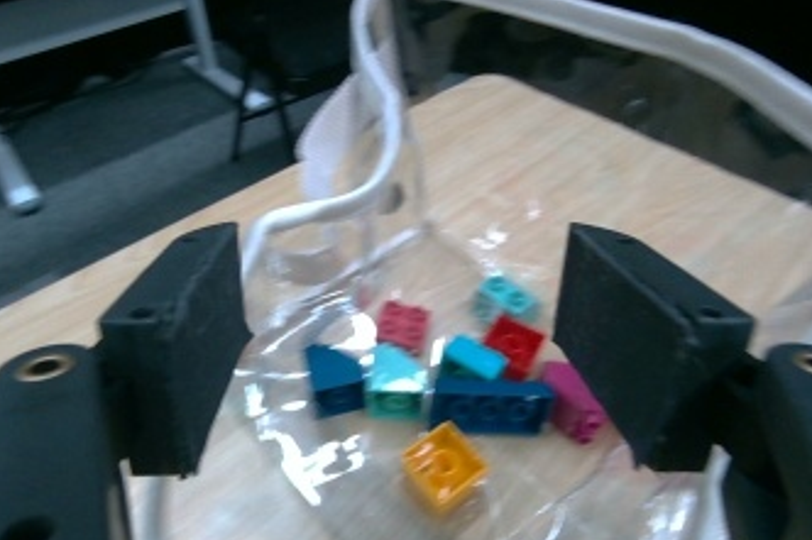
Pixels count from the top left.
the turquoise block at 394,384 width: 3.1 cm
measured depth of the turquoise block at 394,384: 28.4 cm
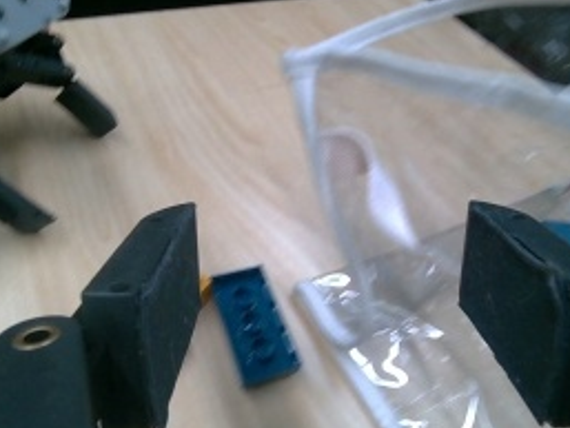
the dark blue block at 265,351 width: 3.0 cm
measured depth of the dark blue block at 265,351: 25.0 cm
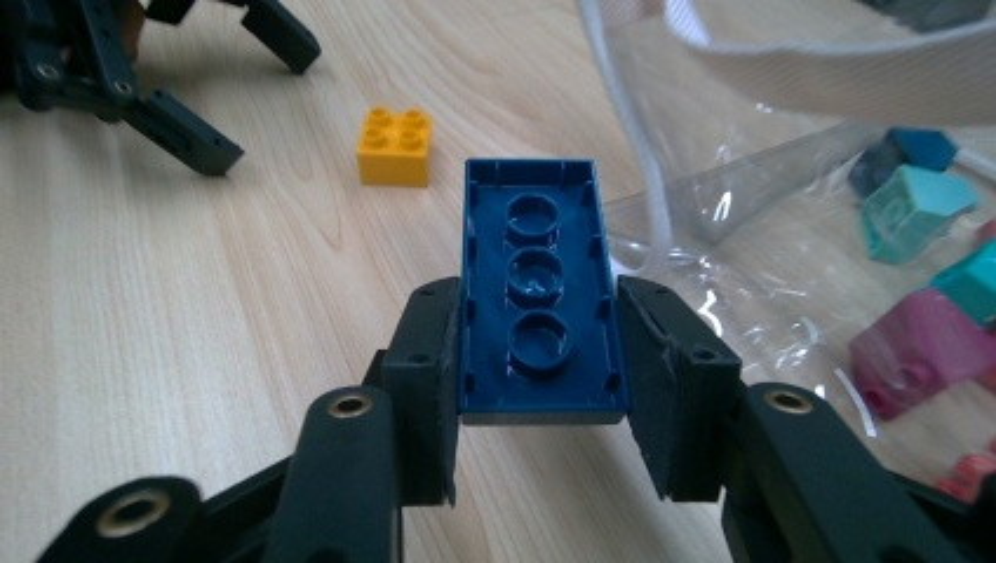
the yellow square brick at 395,134 width: 3.2 cm
measured depth of the magenta block at 924,350: 18.4 cm
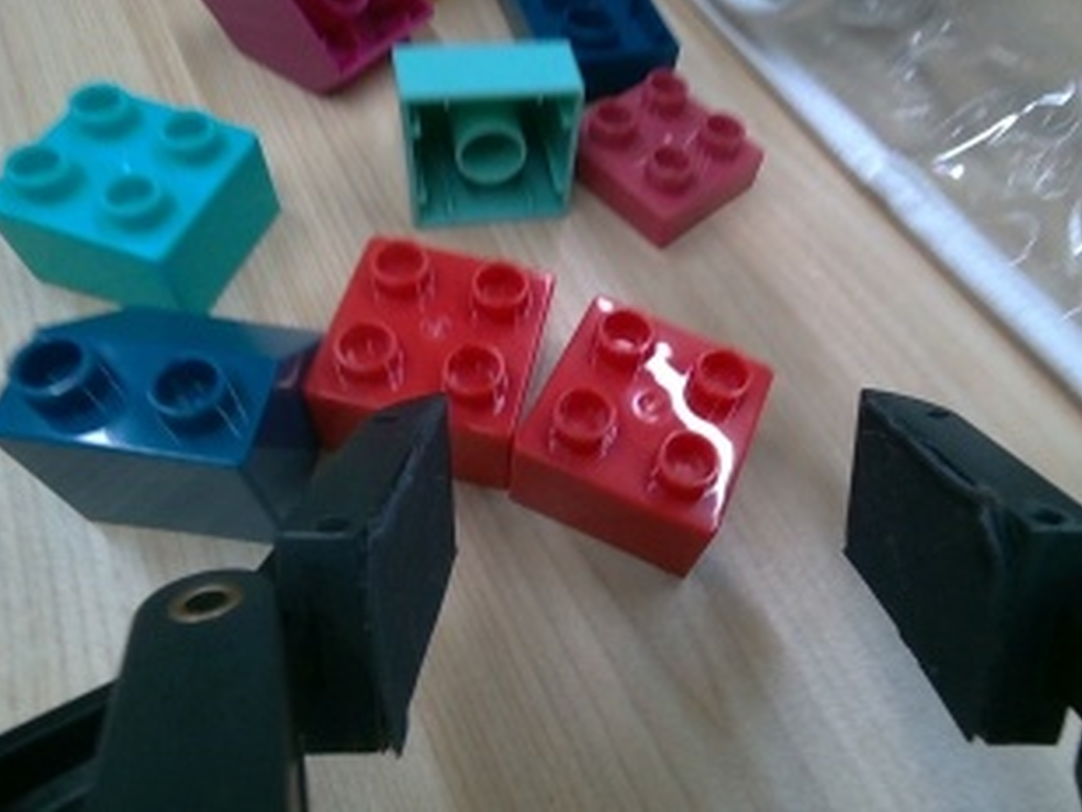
the square red block at 639,421 width: 3.1 cm
measured depth of the square red block at 639,421: 11.4 cm
